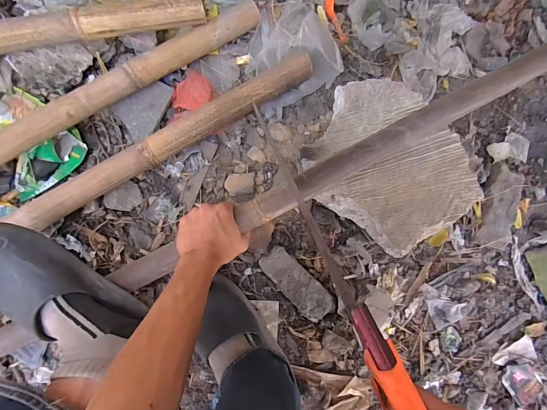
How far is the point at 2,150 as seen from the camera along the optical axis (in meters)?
0.52

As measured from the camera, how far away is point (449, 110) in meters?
0.53

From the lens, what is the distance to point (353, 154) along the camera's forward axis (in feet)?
1.71

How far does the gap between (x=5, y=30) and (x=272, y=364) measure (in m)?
0.66

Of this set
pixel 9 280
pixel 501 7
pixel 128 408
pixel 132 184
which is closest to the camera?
pixel 128 408

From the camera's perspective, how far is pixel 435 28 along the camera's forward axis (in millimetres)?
653

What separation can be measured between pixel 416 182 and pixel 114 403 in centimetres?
52.5

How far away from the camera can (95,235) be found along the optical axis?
0.58m

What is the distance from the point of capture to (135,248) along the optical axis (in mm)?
589

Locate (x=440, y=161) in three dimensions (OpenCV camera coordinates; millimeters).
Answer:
(296, -74, 573)

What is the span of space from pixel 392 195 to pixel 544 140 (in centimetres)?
37.7

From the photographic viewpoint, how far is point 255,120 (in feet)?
2.09

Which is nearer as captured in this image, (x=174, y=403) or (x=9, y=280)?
(x=174, y=403)

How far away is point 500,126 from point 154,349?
2.376 feet

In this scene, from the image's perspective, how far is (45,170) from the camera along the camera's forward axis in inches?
23.82

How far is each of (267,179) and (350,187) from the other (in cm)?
16.0

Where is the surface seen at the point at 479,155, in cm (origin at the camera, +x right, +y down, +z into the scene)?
(40.8, -9.4, 64.0)

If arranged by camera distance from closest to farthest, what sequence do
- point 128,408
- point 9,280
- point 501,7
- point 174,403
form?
1. point 128,408
2. point 174,403
3. point 9,280
4. point 501,7

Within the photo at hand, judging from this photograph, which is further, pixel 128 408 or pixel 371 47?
pixel 371 47

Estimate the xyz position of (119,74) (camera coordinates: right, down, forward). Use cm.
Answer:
(-25.8, -21.5, 56.7)

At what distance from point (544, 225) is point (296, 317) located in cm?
54.3

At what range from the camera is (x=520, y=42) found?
26.23 inches

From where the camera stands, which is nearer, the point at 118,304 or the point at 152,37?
the point at 118,304
